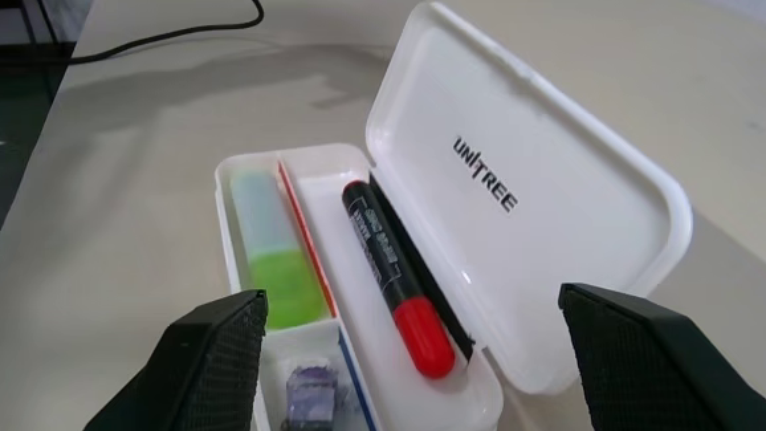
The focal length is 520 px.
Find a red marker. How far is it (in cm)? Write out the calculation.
Position in the image: (422, 329)
Edge pixels: (381, 287), (412, 273)
Apparent size = √((412 - 381)² + (287 - 273)²) = 34 px
Actual size ≈ 1.4 cm
Distance from the camera = focal length × actual size / apparent size = 520 × 1.4 / 34 = 21.4 cm
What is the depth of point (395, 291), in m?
0.214
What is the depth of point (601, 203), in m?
0.156
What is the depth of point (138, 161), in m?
0.305
